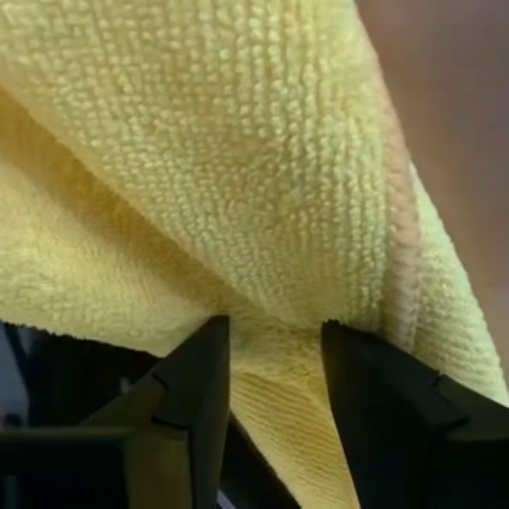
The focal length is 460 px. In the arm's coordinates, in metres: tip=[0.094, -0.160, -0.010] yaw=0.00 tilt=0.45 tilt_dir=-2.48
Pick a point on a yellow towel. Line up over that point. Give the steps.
Yellow towel: at (113, 167)
Spot straight below the gripper: (271, 338)
Offset right in the picture ≈ -0.031 m
Offset up in the picture ≈ 0.043 m
Picture right, in the arm's axes = (cos(yaw), sin(yaw)) = (cos(0.00), sin(0.00)) = (1.000, 0.000)
Picture up, in the arm's axes = (-sin(yaw), cos(yaw)) = (0.000, 1.000)
Move = offset right * picture right + offset up * picture up = -0.031 * (1.000, 0.000) + 0.043 * (0.000, 1.000) = (-0.031, 0.043) m
Target = tip + move = (0.094, -0.160) + (-0.031, 0.043) = (0.063, -0.117) m
Length of the move = sqrt((-0.031)^2 + 0.043^2) = 0.053 m
Lined up already (within 0.02 m)? 0.053 >= 0.02, so no
